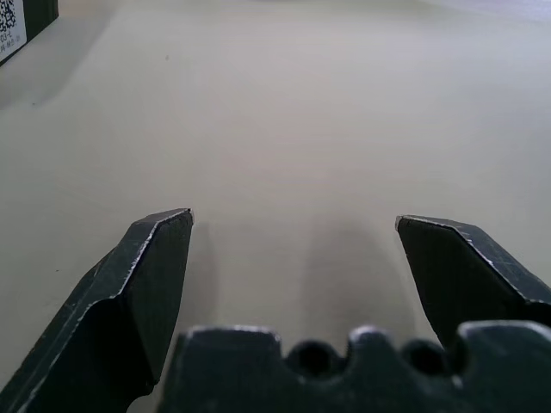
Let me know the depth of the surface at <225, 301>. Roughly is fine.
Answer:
4 inches.
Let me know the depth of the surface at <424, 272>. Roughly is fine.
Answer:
3 inches.
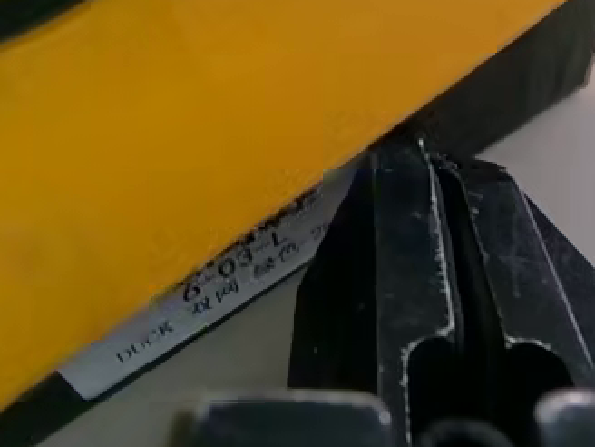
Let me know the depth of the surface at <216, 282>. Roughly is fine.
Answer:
4 inches.
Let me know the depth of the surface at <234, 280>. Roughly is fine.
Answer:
4 inches.
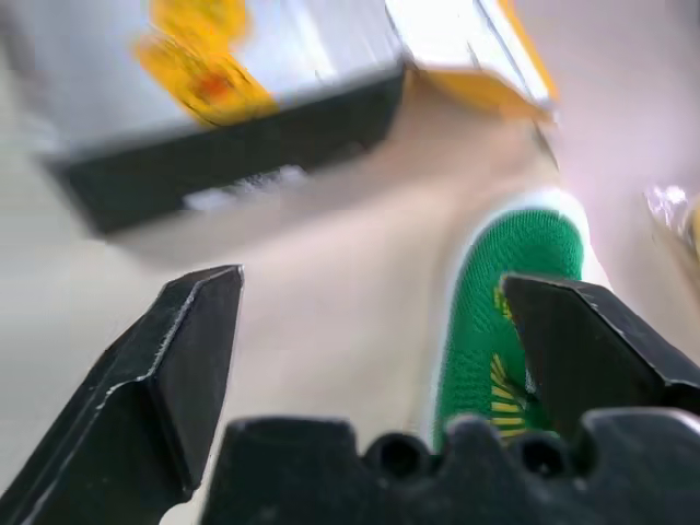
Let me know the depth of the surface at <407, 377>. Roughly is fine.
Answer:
7 inches.
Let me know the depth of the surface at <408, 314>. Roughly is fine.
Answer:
7 inches.
